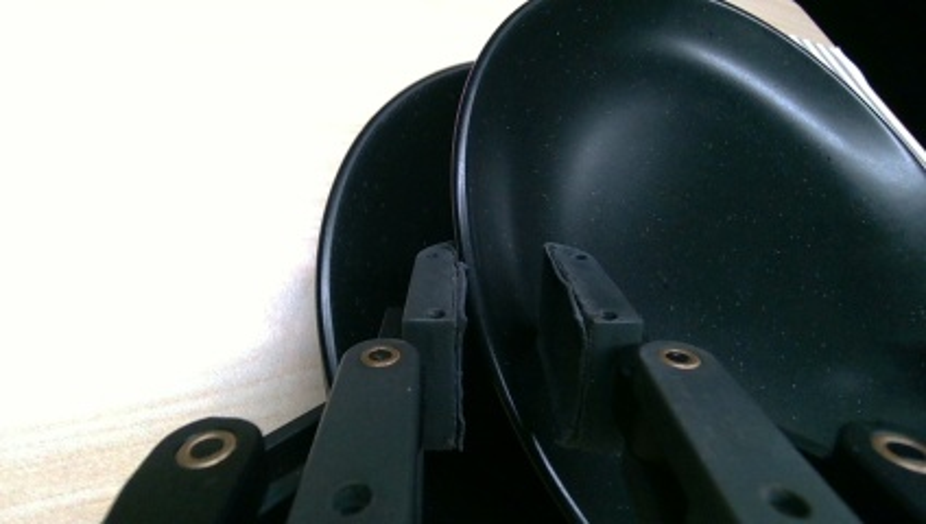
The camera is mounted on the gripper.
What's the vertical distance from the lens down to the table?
Approximately 13.9 cm.
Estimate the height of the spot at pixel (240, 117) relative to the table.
Approximately 0.0 cm.
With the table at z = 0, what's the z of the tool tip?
Approximately 5.0 cm.
